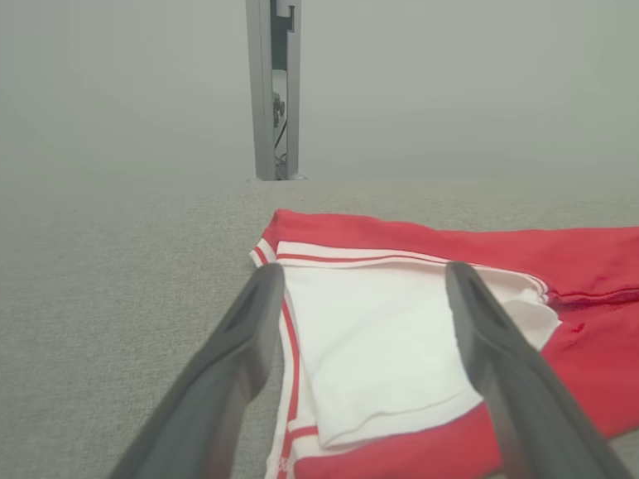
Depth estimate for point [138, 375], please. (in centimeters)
Approx. 19.7 cm.
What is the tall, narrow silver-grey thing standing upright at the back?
It looks like a metal post or frame with an open channel along it.
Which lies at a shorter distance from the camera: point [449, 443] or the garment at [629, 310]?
Point [449, 443].
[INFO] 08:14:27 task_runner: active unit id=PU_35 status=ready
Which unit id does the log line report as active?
PU_35
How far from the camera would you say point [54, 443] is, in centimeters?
Approx. 16.9 cm.
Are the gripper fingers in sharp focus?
No, the fingers look blurry, while the fabric beyond them is clearer.
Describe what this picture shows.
Two dark gripper fingers reach over a folded red and white piece of fabric lying on a grey textured surface, with a metal post and a plain pale background behind.
